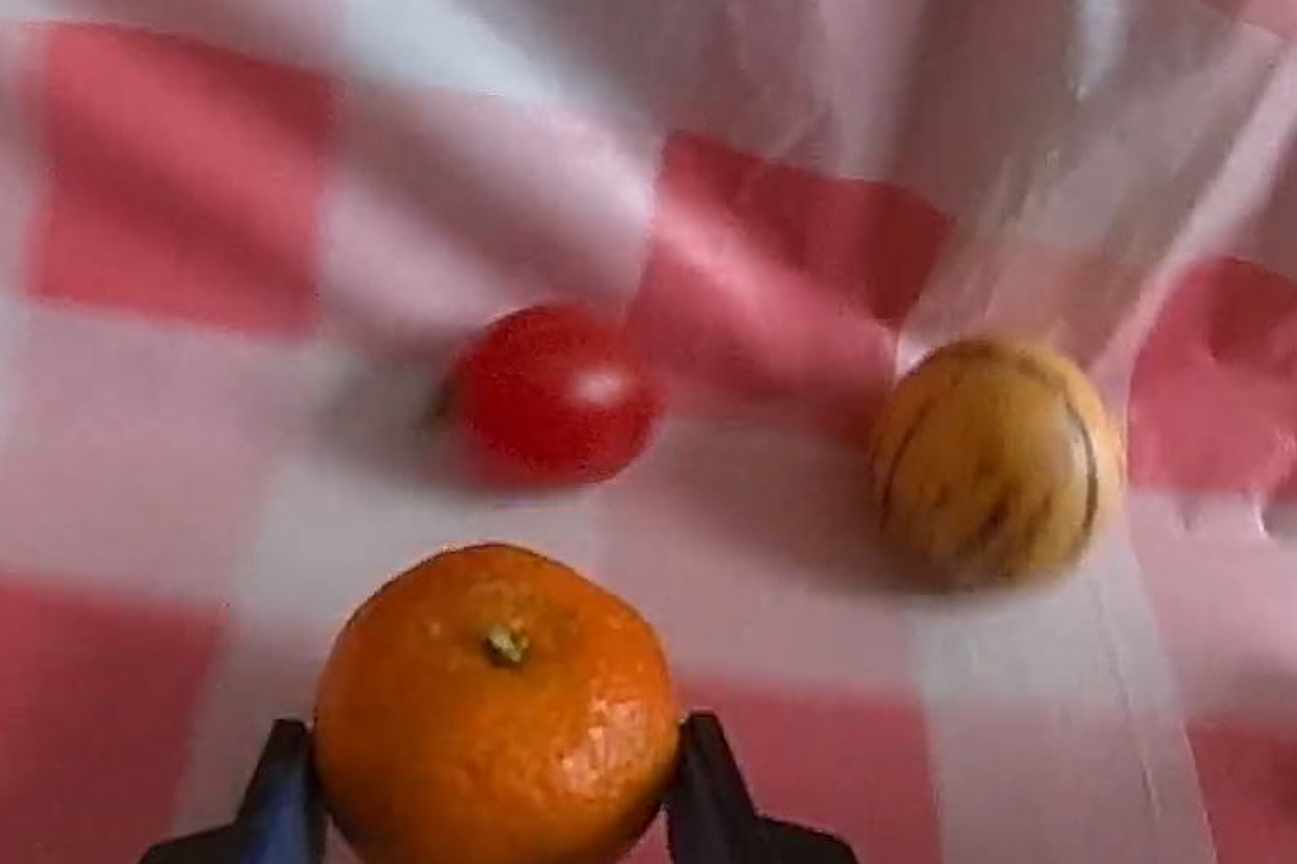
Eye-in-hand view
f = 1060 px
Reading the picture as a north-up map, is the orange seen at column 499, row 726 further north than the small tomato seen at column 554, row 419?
No.

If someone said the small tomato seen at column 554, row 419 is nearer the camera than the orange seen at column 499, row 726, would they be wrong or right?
Wrong.

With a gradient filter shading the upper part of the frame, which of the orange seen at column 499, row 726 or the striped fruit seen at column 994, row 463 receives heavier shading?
The striped fruit.

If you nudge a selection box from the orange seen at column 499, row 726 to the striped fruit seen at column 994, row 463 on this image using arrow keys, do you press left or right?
Right.

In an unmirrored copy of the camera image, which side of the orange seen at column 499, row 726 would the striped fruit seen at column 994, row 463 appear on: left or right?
Right.

